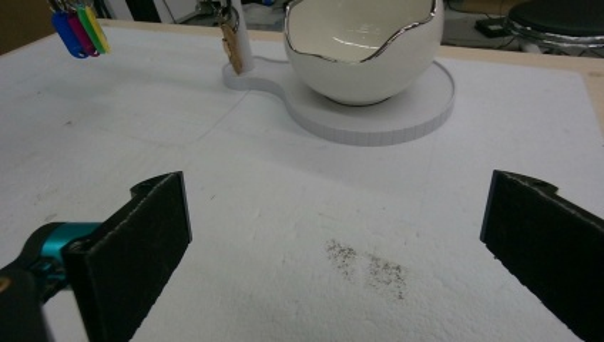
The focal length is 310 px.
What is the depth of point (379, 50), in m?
0.222
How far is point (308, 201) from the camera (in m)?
0.228
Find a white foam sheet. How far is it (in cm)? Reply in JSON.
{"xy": [336, 254], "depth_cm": 19.5}
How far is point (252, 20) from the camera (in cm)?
244.3
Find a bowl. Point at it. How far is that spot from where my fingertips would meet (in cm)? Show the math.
Where the fingertips would meet: at (326, 188), depth: about 11.2 cm
Bowl: at (363, 43), depth: about 31.2 cm
Forward = object depth - fingertip depth = 31.2 - 11.2 = 20.0 cm
Right of the fingertips: about 5.4 cm
Down from the fingertips: about -13.5 cm
Distance = sqrt(forward^2 + right^2 + down^2) = sqrt(20.0^2 + 5.4^2 + (-13.5)^2) = 24.7 cm
